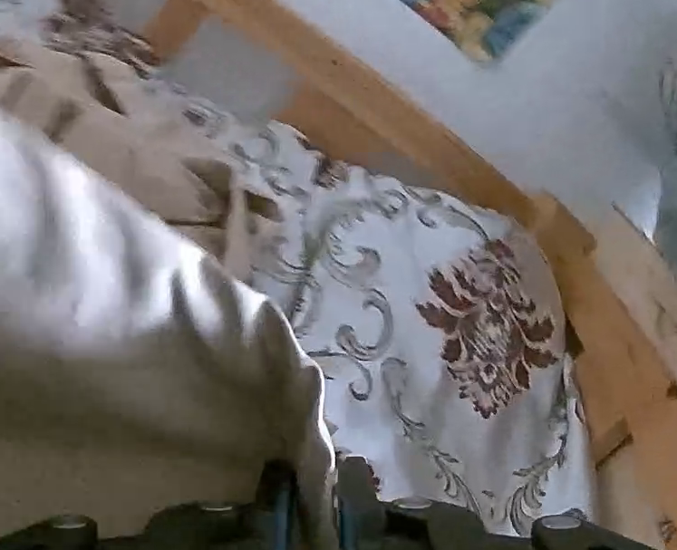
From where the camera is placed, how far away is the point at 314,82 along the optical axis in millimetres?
750

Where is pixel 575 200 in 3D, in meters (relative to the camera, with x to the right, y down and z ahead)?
(0.312, -0.100, 0.857)

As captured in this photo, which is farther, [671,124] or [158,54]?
[158,54]

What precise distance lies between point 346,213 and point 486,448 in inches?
9.64

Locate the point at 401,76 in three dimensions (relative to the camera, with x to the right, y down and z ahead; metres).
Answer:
(0.078, -0.243, 0.806)

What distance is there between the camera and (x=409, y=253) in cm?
61.6

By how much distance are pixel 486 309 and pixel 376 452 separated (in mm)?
217

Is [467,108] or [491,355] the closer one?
[491,355]

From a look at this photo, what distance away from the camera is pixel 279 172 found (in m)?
0.674

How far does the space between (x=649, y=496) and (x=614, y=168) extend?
497mm

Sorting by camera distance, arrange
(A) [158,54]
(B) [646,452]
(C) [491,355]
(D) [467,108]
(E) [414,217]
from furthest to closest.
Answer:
(D) [467,108] → (A) [158,54] → (E) [414,217] → (C) [491,355] → (B) [646,452]

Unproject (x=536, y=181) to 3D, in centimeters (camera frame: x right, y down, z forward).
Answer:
(25.7, -12.2, 85.0)

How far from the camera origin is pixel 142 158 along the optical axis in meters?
0.462

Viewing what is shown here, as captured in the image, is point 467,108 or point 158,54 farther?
point 467,108

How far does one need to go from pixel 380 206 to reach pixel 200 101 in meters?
0.244

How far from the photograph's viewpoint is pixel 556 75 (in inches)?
31.38

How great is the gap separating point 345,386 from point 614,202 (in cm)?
50.8

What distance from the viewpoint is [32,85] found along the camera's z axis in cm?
43.2

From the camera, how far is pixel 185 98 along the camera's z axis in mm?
719

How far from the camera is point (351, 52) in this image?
0.795m

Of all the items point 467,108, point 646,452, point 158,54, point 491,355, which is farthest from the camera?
point 467,108

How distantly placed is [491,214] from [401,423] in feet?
0.979

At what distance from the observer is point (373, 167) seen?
0.785 meters
